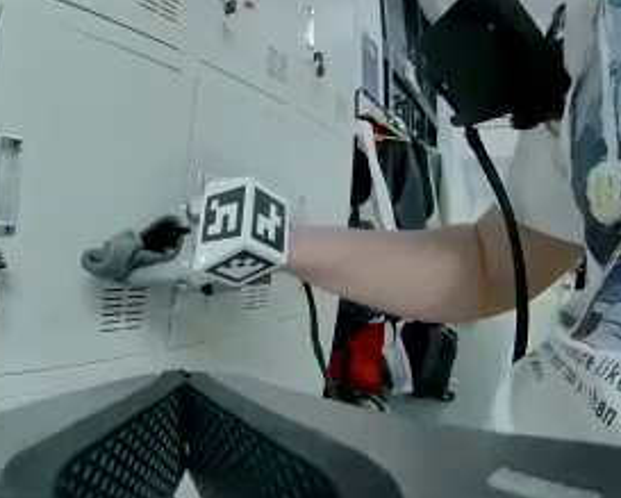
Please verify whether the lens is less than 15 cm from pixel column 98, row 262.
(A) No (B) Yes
(A) No
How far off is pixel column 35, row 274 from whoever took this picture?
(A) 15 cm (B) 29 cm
(B) 29 cm
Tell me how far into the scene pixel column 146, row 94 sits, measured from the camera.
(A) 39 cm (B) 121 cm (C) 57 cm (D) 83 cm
(A) 39 cm
